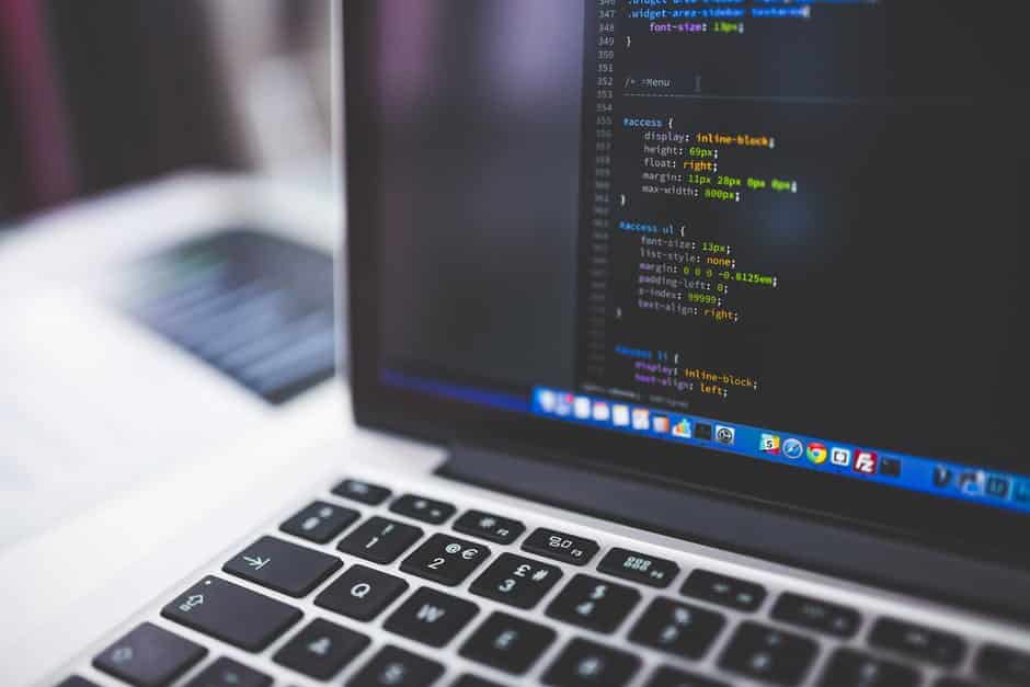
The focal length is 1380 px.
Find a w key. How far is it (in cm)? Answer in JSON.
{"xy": [431, 617], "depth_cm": 30.4}
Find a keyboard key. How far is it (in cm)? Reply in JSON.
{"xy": [231, 614], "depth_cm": 31.1}
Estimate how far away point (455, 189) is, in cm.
35.9
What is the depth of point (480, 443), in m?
0.37
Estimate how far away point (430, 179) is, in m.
0.36
